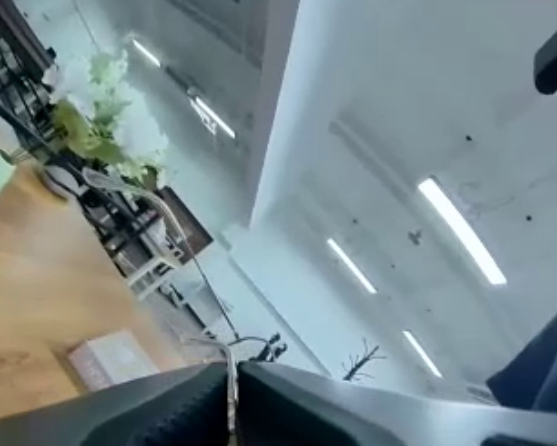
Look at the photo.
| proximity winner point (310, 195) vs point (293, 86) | Point (293, 86) |
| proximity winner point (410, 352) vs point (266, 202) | Point (266, 202) |
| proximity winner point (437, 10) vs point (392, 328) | Point (437, 10) |
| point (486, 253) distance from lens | 2.24 m |
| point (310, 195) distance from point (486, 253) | 3.64 m |
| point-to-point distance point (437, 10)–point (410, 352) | 6.17 m |
